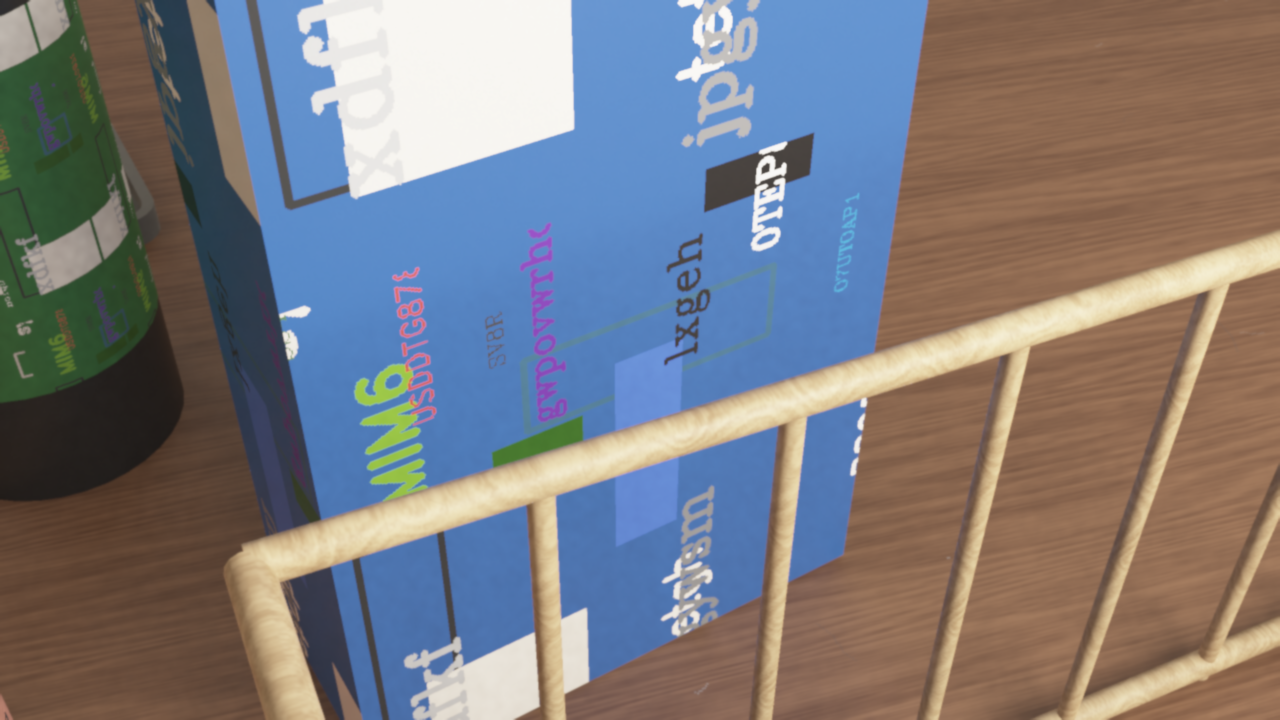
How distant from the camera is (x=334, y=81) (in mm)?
227

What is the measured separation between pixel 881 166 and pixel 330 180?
5.20 inches

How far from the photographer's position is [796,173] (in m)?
0.300

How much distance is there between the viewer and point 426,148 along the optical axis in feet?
0.803

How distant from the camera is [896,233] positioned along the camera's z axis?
527 mm

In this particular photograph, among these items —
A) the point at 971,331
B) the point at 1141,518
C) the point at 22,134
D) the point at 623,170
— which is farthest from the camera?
the point at 22,134

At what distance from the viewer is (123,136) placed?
1.887ft

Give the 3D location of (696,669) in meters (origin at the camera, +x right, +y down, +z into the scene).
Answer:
(0.015, 0.083, 0.374)

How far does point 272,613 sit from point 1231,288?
1.346 feet

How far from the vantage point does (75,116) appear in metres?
0.365

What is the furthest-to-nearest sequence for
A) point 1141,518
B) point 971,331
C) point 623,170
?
point 1141,518, point 623,170, point 971,331

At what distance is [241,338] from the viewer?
290 millimetres

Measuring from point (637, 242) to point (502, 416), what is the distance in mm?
46

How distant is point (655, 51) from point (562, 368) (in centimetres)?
7.2

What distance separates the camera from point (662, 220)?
0.286 metres

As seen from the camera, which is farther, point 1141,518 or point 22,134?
point 22,134

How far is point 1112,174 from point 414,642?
36.6 cm

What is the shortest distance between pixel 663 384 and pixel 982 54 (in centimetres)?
37.9

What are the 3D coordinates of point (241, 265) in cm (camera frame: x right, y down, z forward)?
(-7.5, -1.8, 26.3)

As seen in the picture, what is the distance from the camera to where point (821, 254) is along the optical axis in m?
0.320

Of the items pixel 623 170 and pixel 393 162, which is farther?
pixel 623 170

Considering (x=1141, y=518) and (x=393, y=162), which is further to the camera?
(x=1141, y=518)

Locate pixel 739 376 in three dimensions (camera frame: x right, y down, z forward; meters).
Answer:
(0.023, 0.004, 0.330)
